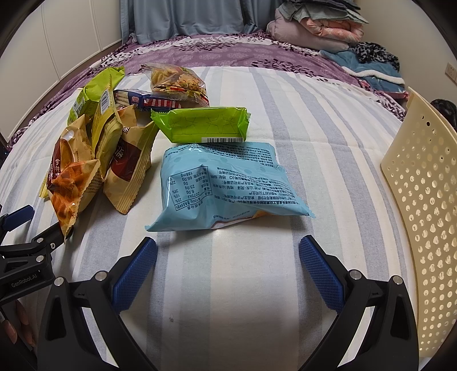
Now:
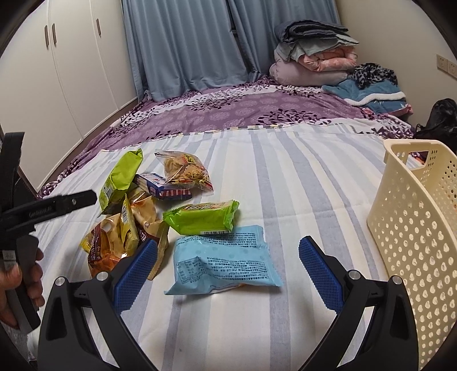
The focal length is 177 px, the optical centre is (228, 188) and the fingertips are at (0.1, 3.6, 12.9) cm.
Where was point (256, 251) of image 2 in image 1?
[275, 171]
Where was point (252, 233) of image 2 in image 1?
[266, 150]
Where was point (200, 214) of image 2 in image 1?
[204, 112]
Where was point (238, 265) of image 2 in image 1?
[261, 183]
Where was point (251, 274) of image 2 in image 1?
[279, 196]
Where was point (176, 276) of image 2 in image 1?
[166, 199]
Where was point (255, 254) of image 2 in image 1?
[275, 175]
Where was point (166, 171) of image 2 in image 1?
[153, 85]
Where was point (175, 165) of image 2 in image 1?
[166, 75]
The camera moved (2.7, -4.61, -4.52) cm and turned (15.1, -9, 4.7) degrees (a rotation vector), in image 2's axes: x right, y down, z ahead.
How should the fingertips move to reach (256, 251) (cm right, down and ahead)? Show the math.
In image 1: (275, 171)
Lens distortion: small
Without the rotation = (275, 171) rotated by (-15.1, 9, -4.7) degrees = (307, 213)
Shift in x = 307 - 256 = 51 px
Pixels from centre = 307 - 228 = 79 px
Depth = (focal length * move right - pixels from centre * move ahead) / shift = (177 * 2.7 - 79 * (-4.52)) / 51 = (477.9 - (-357.08)) / 51 = 834.98 / 51 = 16.4 cm
Right of the camera ~ 2.8 cm
Down from the camera ~ 6.2 cm
Offset = (right, down, depth) - fingertips = (2.8, 6.2, 16.4) - (0.1, 3.6, 12.9) = (2.7, 2.6, 3.5) cm
Between the fingers? no
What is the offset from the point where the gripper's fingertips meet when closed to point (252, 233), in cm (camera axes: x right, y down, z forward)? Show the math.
In image 1: (266, 150)
Lens distortion: small
Without the rotation = (266, 150) rotated by (-15.1, 9, -4.7) degrees = (294, 192)
Shift in x = 294 - 252 = 42 px
Pixels from centre = 294 - 228 = 66 px
Depth = (focal length * move right - pixels from centre * move ahead) / shift = (177 * 2.7 - 66 * (-4.52)) / 42 = (477.9 - (-298.32)) / 42 = 776.22 / 42 = 18.5 cm
Right of the camera ~ 2.7 cm
Down from the camera ~ 4.9 cm
Offset = (right, down, depth) - fingertips = (2.7, 4.9, 18.5) - (0.1, 3.6, 12.9) = (2.6, 1.3, 5.6) cm
Between the fingers? no
